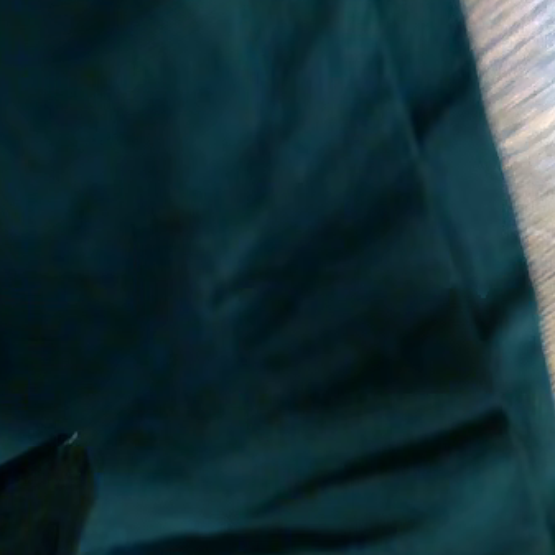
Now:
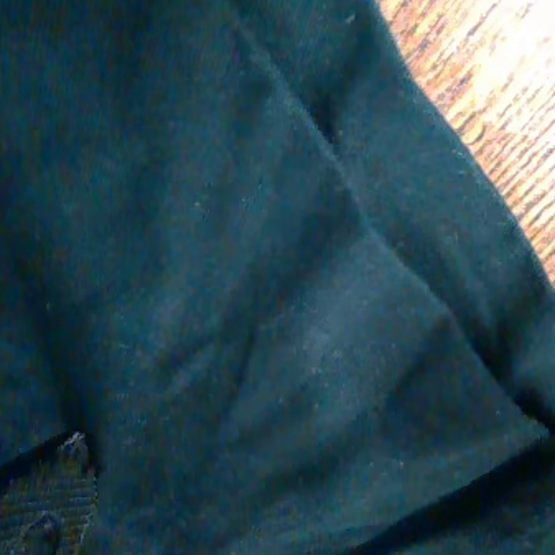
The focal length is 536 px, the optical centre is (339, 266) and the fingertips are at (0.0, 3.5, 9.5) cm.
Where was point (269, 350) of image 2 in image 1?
[318, 291]
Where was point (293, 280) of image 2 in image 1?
[356, 239]
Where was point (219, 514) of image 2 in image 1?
[225, 429]
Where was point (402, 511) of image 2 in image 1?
[379, 443]
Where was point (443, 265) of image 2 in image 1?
[463, 253]
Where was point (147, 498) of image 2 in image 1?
[160, 411]
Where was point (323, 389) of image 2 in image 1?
[349, 331]
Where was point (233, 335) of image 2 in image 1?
[291, 273]
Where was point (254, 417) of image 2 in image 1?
[286, 345]
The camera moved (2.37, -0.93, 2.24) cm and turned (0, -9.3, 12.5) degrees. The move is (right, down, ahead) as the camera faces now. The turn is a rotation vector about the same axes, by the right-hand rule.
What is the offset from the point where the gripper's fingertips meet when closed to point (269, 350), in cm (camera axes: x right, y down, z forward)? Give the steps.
In image 1: (318, 291)
Lens distortion: small
Corrected for the turn = (318, 291) rotated by (0, 9.3, -12.5) degrees = (411, 286)
Parallax in x = 411 - 269 = 142 px
Pixels from centre = 411 - 339 = 72 px
Depth = (focal length * move right - pixels from centre * move ahead) / parallax = (536 * 2.37 - 72 * 2.24) / 142 = (1270.32 - 161.28) / 142 = 1109.04 / 142 = 7.8 cm
Right of the camera = (x - centre x) * depth / focal length = (269 - 339) * 7.8 / 536 = -1.0 cm
Down from the camera = (y - centre y) * depth / focal length = (350 - 266) * 7.8 / 536 = 1.2 cm
From the fingertips = (right, down, depth) - fingertips = (-1.0, 1.2, 7.8) - (0.0, 3.5, 9.5) = (-1.0, -2.3, -1.7) cm
Between the fingers? no
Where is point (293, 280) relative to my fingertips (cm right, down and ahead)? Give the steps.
In image 1: (356, 239)
Lens distortion: small
Corrected for the turn = (356, 239) rotated by (0, 9.3, -12.5) degrees = (437, 226)
Parallax in x = 437 - 293 = 144 px
Pixels from centre = 437 - 339 = 98 px
Depth = (focal length * move right - pixels from centre * move ahead) / parallax = (536 * 2.37 - 98 * 2.24) / 144 = (1270.32 - 219.52) / 144 = 1050.8 / 144 = 7.3 cm
Right of the camera = (x - centre x) * depth / focal length = (293 - 339) * 7.3 / 536 = -0.6 cm
Down from the camera = (y - centre y) * depth / focal length = (280 - 266) * 7.3 / 536 = 0.2 cm
From the fingertips = (right, down, depth) - fingertips = (-0.6, 0.2, 7.3) - (0.0, 3.5, 9.5) = (-0.6, -3.3, -2.2) cm
Between the fingers? no
